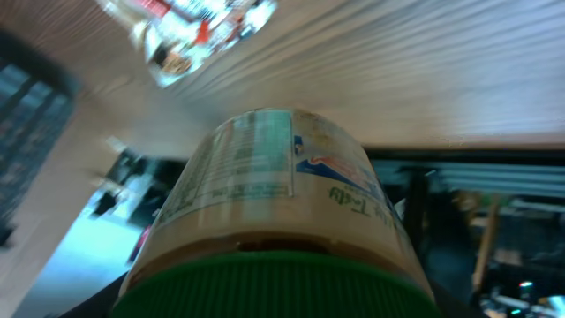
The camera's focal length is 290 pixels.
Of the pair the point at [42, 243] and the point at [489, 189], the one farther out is the point at [42, 243].
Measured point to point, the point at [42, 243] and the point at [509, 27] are 906 mm apart.
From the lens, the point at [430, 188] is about 350 mm away.
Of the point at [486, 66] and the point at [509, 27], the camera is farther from the point at [486, 66].
